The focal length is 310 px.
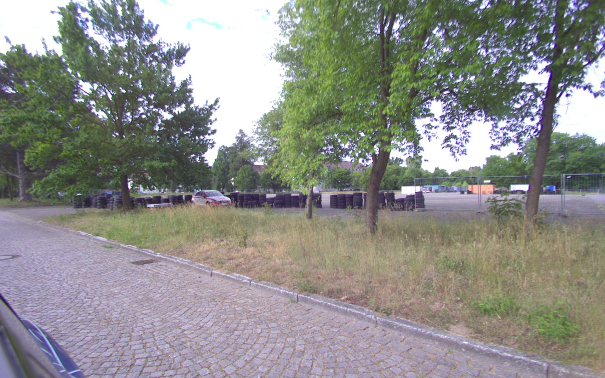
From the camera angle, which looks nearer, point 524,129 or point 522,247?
point 522,247

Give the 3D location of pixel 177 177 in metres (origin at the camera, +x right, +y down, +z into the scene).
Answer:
(-7.87, -0.69, 20.63)

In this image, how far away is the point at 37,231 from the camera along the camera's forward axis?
45.9 ft

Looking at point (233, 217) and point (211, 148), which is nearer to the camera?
point (233, 217)

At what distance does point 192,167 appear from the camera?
1792 centimetres

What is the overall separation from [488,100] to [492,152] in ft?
10.4

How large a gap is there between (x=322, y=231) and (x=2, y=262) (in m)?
7.62

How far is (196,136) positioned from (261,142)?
8785mm

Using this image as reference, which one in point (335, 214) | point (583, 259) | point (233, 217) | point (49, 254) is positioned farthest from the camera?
point (335, 214)

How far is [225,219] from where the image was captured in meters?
10.6

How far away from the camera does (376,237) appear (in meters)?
7.48

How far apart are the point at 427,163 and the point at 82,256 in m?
9.64

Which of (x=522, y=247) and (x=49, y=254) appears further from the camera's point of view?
(x=49, y=254)

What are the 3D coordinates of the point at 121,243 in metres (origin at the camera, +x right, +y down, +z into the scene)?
(-5.06, 1.55, 9.03)

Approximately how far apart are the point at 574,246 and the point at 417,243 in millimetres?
2633

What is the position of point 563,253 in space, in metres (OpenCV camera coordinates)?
(4.25, 1.02, 5.03)

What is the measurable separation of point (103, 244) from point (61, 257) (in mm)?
1546

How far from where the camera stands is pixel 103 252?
8.52 metres

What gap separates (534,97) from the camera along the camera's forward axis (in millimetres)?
6838

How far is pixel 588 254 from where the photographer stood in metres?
5.02

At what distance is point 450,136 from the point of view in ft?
28.5

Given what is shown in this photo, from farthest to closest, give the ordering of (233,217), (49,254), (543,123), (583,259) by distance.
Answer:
(233,217) → (49,254) → (543,123) → (583,259)

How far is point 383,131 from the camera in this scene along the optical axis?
584 centimetres
